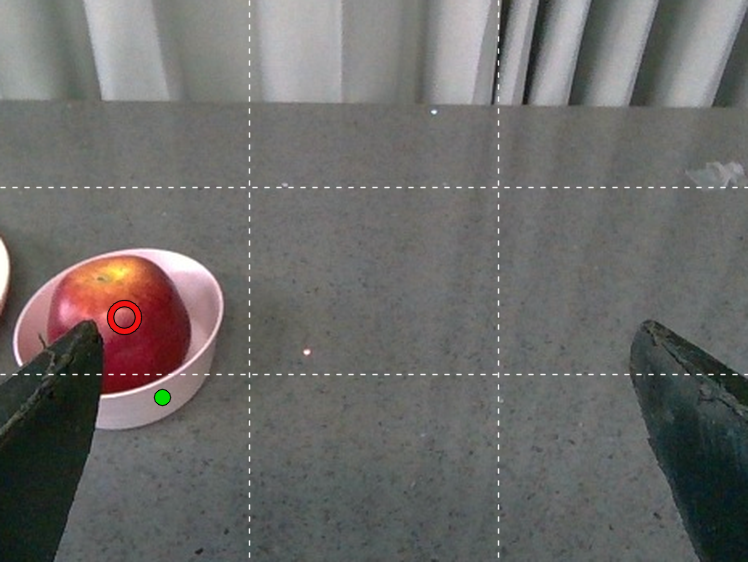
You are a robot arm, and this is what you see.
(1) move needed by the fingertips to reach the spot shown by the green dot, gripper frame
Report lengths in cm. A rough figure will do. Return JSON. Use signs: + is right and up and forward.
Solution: {"right_cm": -9, "up_cm": -20, "forward_cm": 17}
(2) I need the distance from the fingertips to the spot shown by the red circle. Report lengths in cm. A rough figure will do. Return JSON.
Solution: {"estimate_cm": 27}
